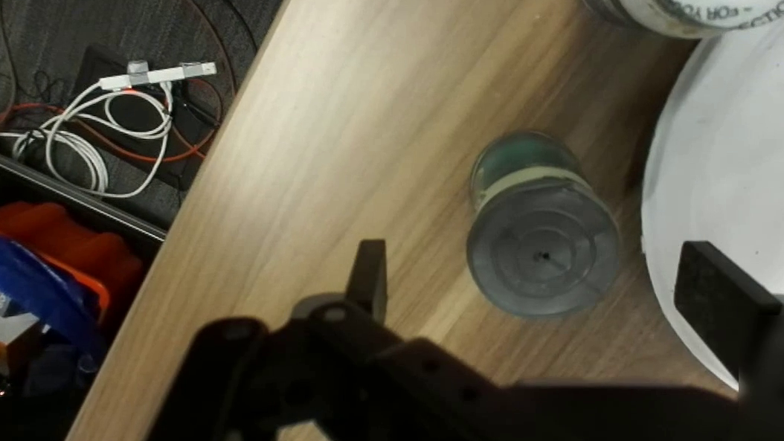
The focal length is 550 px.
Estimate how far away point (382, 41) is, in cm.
20.7
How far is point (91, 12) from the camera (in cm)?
128.8
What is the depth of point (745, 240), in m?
0.22
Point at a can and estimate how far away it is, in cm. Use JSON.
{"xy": [544, 248], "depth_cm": 15.9}
